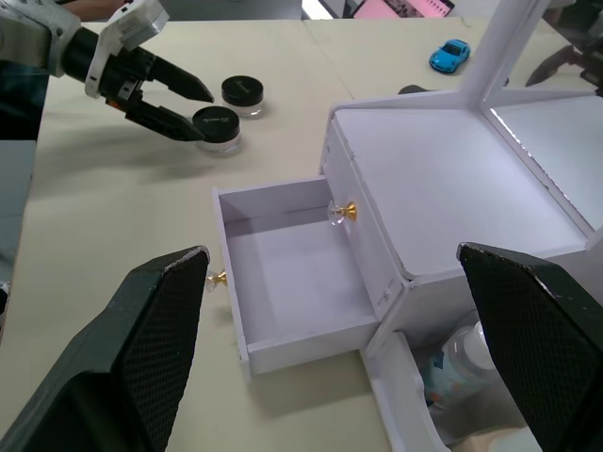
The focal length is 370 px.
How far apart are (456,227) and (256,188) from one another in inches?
6.32

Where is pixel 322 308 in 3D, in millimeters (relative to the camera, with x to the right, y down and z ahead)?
(17, 72, 306)

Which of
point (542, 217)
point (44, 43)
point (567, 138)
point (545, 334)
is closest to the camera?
point (545, 334)

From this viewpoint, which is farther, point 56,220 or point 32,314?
point 56,220

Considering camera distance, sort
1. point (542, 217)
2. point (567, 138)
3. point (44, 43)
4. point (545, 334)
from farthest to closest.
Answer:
point (44, 43) → point (567, 138) → point (542, 217) → point (545, 334)

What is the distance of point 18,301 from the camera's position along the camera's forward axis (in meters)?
0.287

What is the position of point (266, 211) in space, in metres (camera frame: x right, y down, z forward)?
(-0.033, -0.009, 0.338)

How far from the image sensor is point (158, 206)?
35.8 cm

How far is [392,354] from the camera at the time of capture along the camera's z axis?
0.787ft

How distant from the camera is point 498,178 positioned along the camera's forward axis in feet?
0.828

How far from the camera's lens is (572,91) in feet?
1.024

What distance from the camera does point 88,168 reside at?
1.243 ft

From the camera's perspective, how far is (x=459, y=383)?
0.206 metres

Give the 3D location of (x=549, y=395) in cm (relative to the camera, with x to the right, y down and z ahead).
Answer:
(4.6, 3.2, 6.7)

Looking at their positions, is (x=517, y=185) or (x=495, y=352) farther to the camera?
(x=517, y=185)

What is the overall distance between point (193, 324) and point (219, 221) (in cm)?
20.6

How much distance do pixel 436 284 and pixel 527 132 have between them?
0.159m

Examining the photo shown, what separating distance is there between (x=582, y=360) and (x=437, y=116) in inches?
10.51

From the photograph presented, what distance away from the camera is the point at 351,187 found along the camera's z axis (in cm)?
25.7

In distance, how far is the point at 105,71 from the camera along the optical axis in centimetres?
33.8

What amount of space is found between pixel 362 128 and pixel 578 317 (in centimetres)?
22.7
